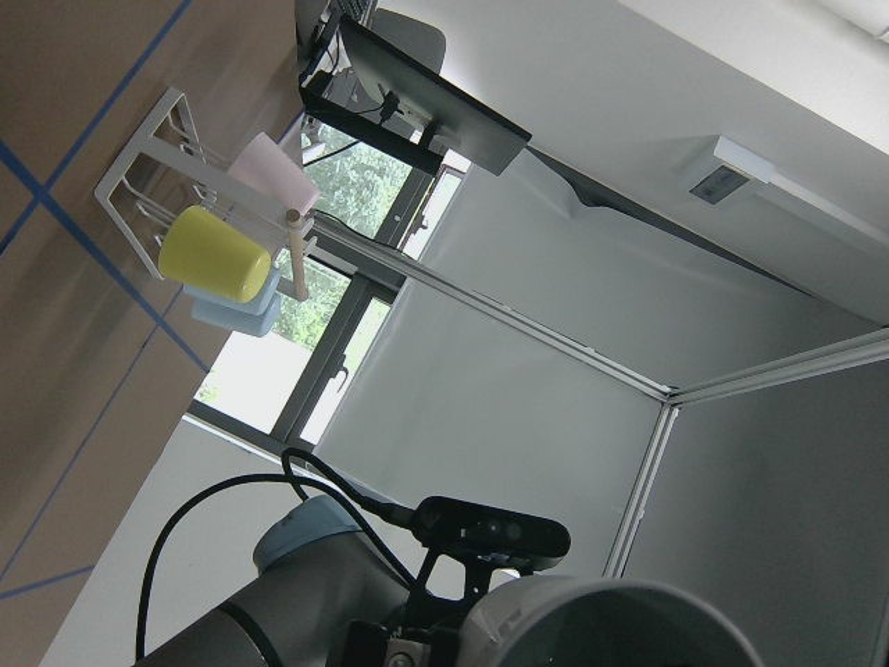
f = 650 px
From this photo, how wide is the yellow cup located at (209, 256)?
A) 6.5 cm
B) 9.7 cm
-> A
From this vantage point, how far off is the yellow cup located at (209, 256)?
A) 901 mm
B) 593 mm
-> B
